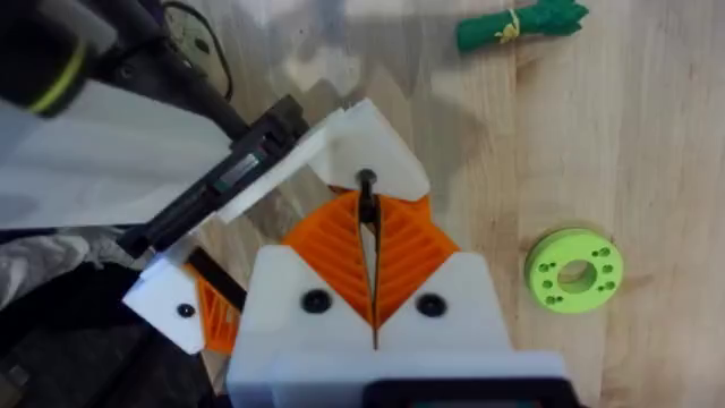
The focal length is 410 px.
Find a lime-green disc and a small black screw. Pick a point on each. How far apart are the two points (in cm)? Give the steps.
Lime-green disc: pixel (568, 294), depth ≈ 40.8 cm
Small black screw: pixel (432, 306), depth ≈ 13.8 cm
Offset across the image ≈ 18.5 cm
Depth offset = 40.8 − 13.8 = 27.0 cm
Total distance = √(offset across the image² + depth offset²) = √(18.5² + 27.0²) = 32.7 cm
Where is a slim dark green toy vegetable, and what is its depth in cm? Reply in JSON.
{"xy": [549, 17], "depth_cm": 31.9}
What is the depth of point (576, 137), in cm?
37.4
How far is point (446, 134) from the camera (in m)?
0.376
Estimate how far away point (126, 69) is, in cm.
18.5
